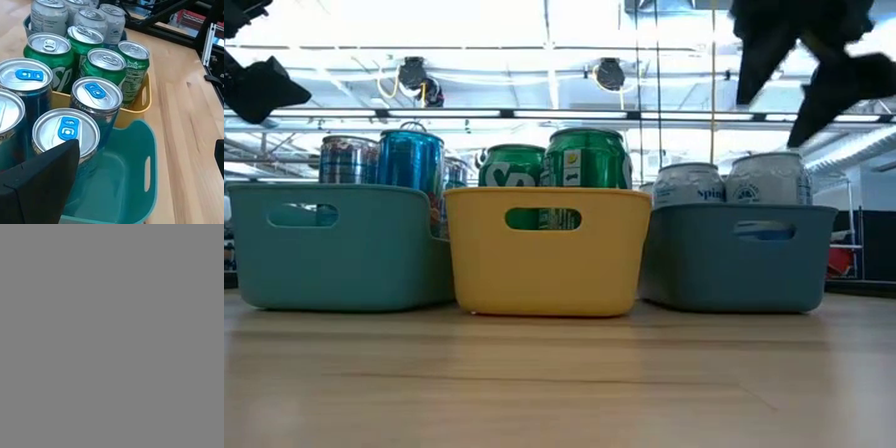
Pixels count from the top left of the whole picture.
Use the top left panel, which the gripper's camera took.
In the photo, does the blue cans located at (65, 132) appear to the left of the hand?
Yes.

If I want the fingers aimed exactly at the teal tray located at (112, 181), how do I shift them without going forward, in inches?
Adjust 1.5 inches to the left and 5.5 inches down.

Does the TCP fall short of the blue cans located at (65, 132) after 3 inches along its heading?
No.

